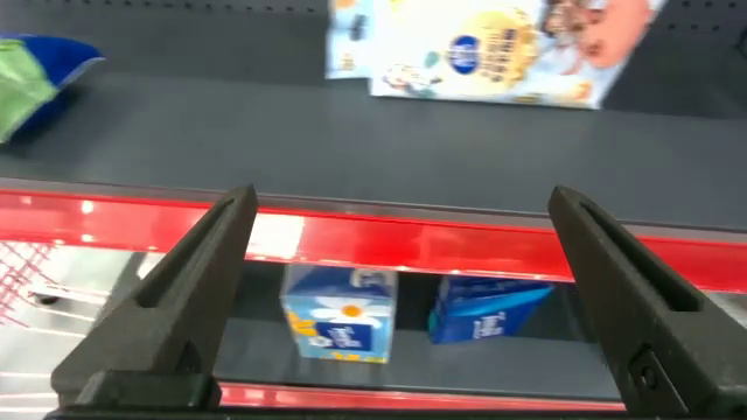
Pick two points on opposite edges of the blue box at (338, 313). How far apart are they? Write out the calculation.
Actual size ≈ 13.7 cm
Endpoints: (284, 309), (393, 317)
Apparent size = √((393 - 284)² + (317 - 309)²) = 109 px
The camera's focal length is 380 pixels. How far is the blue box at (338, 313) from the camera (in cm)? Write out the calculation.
Distance = focal length · actual size / apparent size = 380 · 13.7 / 109 = 47.8 cm
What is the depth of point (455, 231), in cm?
25.2
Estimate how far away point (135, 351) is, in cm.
6.7
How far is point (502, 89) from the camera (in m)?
0.328
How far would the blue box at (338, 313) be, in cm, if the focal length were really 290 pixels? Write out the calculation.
Distance = focal length · actual size / apparent size = 290 · 13.7 / 109 = 36.4 cm
